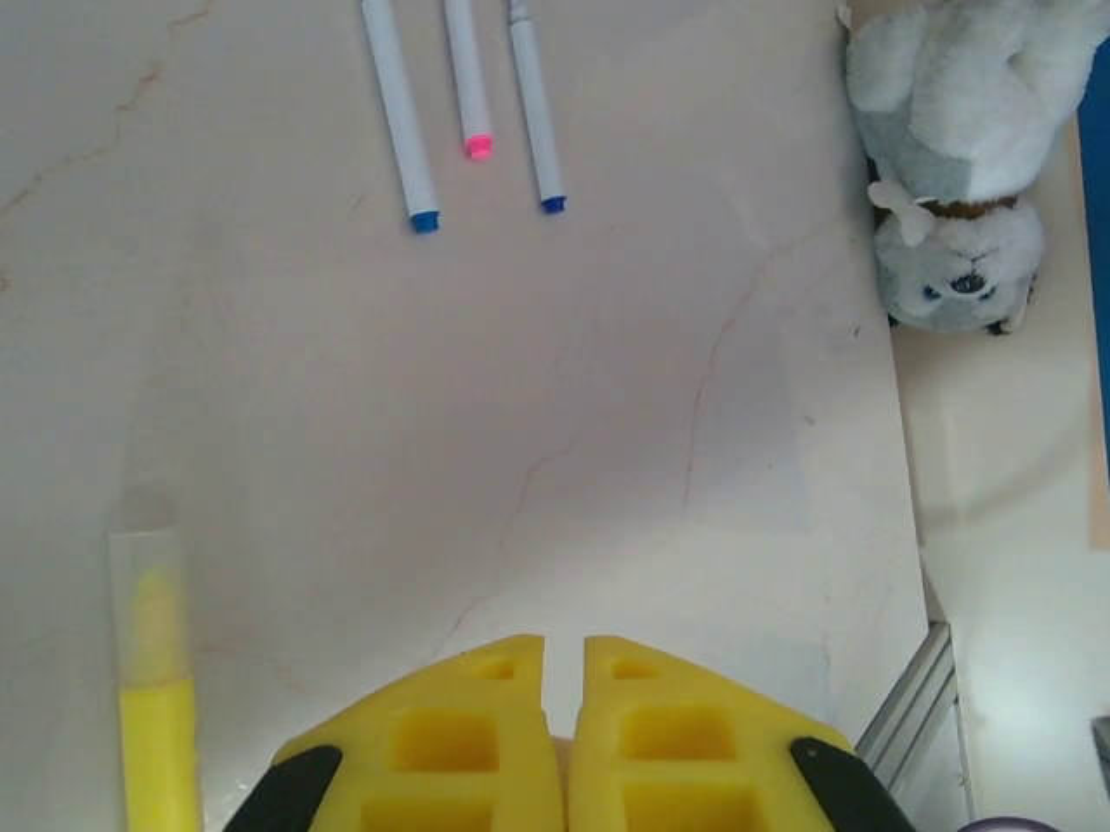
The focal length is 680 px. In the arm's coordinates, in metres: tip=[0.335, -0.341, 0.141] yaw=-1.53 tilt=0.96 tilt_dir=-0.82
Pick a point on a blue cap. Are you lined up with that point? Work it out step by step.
Blue cap: at (425, 224)
Spot straight below the gripper: (224, 590)
Offset right in the picture ≈ 0.054 m
Offset up in the picture ≈ 0.112 m
Picture right, in the arm's axes = (cos(yaw), sin(yaw)) = (cos(-1.53), sin(-1.53)) = (0.041, -0.999)
Picture up, in the arm's axes = (-sin(yaw), cos(yaw)) = (0.999, 0.041)
Move = offset right × picture right + offset up × picture up = 0.054 × (0.041, -0.999) + 0.112 × (0.999, 0.041) = (0.114, -0.049) m
Target = tip + move = (0.335, -0.341) + (0.114, -0.049) = (0.449, -0.390) m
Distance to move = √(0.114² + (-0.049)²) = 0.124 m
Lined up (within 0.02 m)? 0.124 ≥ 0.02, so no
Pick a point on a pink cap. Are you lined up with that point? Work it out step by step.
Pink cap: at (479, 146)
Spot straight below the gripper: (224, 590)
Offset right in the picture ≈ 0.074 m
Offset up in the picture ≈ 0.145 m
Picture right, in the arm's axes = (cos(yaw), sin(yaw)) = (cos(-1.53), sin(-1.53)) = (0.041, -0.999)
Picture up, in the arm's axes = (-sin(yaw), cos(yaw)) = (0.999, 0.041)
Move = offset right × picture right + offset up × picture up = 0.074 × (0.041, -0.999) + 0.145 × (0.999, 0.041) = (0.148, -0.068) m
Target = tip + move = (0.335, -0.341) + (0.148, -0.068) = (0.483, -0.409) m
Distance to move = √(0.148² + (-0.068)²) = 0.163 m
Lined up (within 0.02 m)? 0.163 ≥ 0.02, so no
